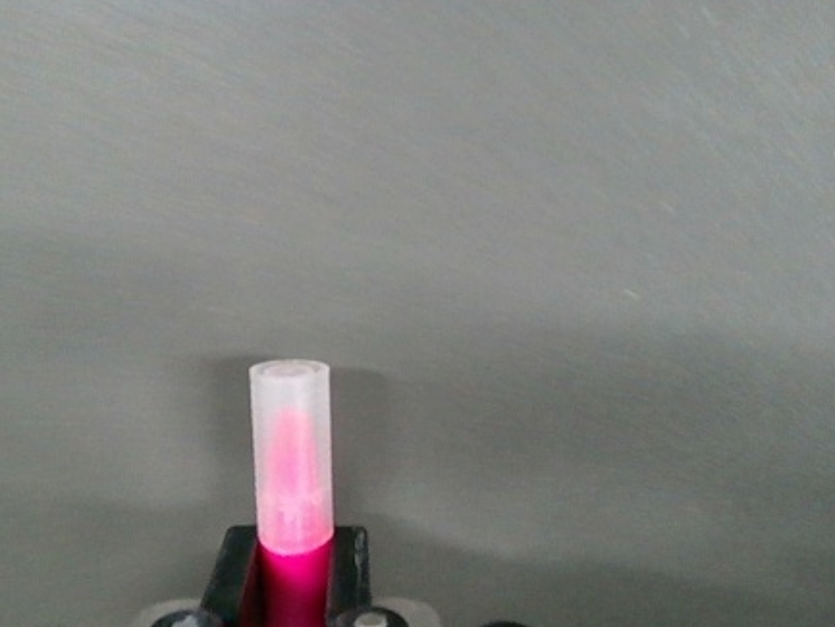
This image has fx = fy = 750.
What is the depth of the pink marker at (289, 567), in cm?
14.3
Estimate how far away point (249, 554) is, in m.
0.148
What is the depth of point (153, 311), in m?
0.163
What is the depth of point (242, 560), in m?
0.145
